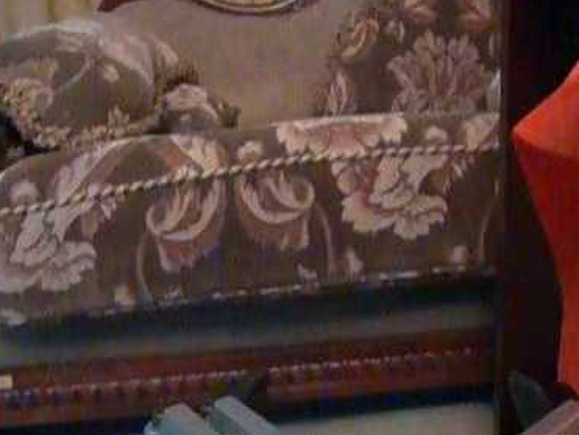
The surface at (x=49, y=340) is at a depth of 1.023 m.
The surface at (x=461, y=203) is at a depth of 0.851 m.
The surface at (x=180, y=159) is at a depth of 0.910 m.
